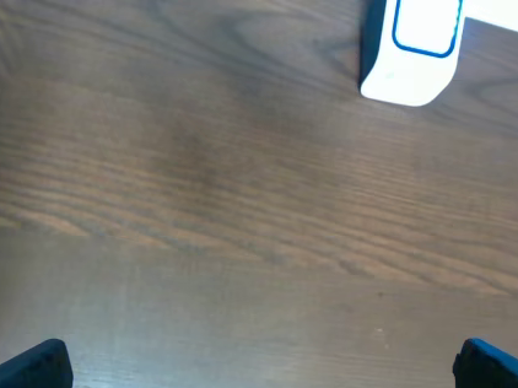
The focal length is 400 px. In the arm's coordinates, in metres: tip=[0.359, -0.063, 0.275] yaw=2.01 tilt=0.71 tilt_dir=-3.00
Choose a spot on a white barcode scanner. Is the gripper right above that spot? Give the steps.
White barcode scanner: pixel (413, 28)
Spot straight below the gripper: (181, 324)
Offset right in the image ≈ 0.210 m
Offset up in the image ≈ 0.291 m
Image right, in the arm's axes = (cos(yaw), sin(yaw)) = (cos(2.01), sin(2.01)) = (-0.425, 0.905)
Image up, in the arm's axes = (-sin(yaw), cos(yaw)) = (-0.905, -0.425)
Move = offset right × image right + offset up × image up = 0.210 × (-0.425, 0.905) + 0.291 × (-0.905, -0.425) = (-0.353, 0.066) m
Goal = tip + move = (0.359, -0.063) + (-0.353, 0.066) = (0.006, 0.003) m
Distance to move = √((-0.353)² + 0.066²) = 0.359 m
Lined up (within 0.02 m)? 0.359 ≥ 0.02, so no
